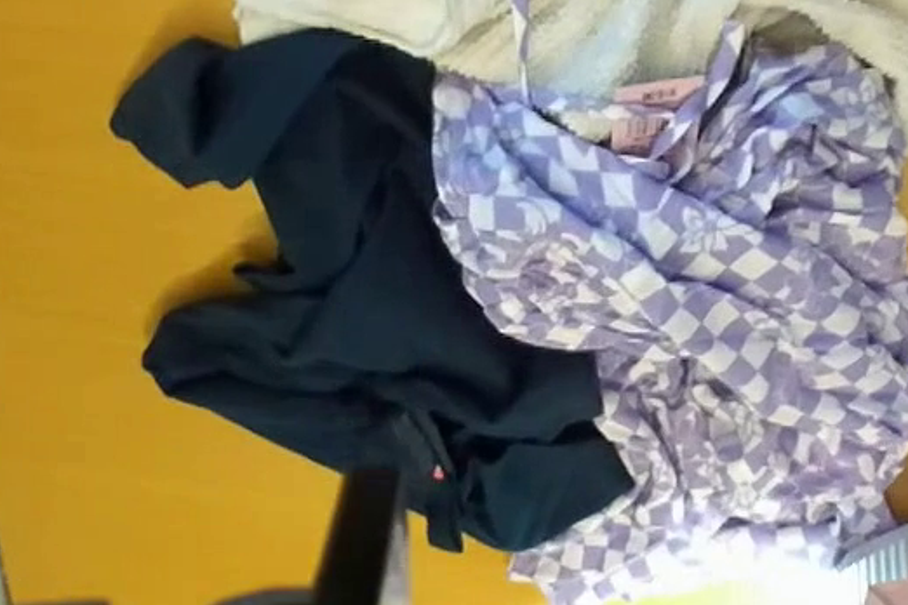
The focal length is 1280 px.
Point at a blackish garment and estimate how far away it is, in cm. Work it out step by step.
Pixel: (348, 360)
Endpoints: (192, 41), (462, 533)
Apparent size = √((462 - 192)² + (533 - 41)²) = 561 px
Actual size ≈ 28.9 cm
Depth = focal length · actual size / apparent size = 1280 · 28.9 / 561 = 65.9 cm
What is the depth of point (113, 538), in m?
0.819
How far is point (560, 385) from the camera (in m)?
0.643
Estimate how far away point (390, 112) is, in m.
0.605
